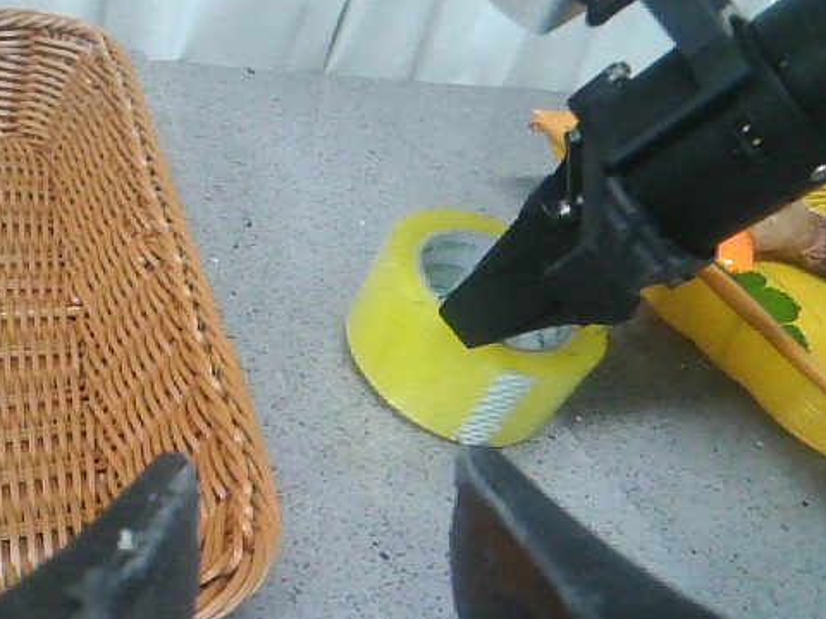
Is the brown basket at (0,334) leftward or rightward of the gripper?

left

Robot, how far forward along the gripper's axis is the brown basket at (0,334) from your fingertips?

8.6 inches

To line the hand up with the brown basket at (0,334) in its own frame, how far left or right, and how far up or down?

left: 4.9 inches / down: 2.2 inches

